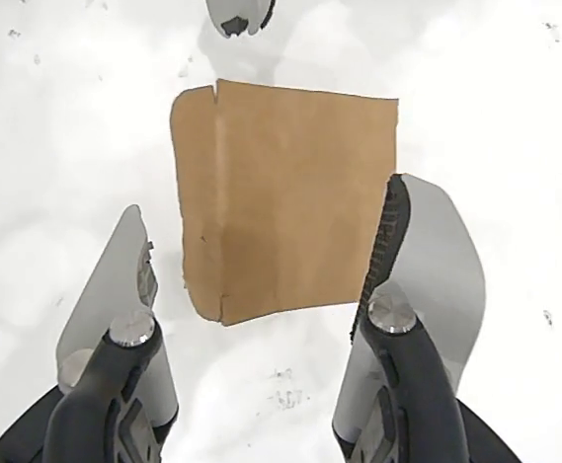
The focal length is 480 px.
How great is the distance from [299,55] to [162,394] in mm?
215

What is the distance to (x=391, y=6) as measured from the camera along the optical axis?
26.7 cm

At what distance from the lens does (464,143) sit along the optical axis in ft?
0.916

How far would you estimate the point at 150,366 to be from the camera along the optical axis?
0.086 metres

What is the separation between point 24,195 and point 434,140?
0.748ft

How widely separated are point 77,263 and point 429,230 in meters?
0.213

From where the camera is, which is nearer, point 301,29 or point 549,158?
point 301,29

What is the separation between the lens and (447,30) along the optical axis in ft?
0.894

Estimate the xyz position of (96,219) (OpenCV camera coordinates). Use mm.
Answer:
(-103, -5, 253)

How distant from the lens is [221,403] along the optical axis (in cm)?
27.0

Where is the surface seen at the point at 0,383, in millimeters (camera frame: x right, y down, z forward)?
(-153, 83, 253)

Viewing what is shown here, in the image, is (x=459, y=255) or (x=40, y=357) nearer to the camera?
(x=459, y=255)

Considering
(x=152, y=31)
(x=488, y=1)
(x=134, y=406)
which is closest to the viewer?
(x=134, y=406)

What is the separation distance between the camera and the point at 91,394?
7.6 centimetres

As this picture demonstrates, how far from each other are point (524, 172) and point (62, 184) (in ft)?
0.873

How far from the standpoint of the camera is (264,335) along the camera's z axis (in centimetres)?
27.1

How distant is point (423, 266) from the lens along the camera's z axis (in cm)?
9.0

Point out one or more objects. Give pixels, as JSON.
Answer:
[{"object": "carton", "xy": [283, 191]}]
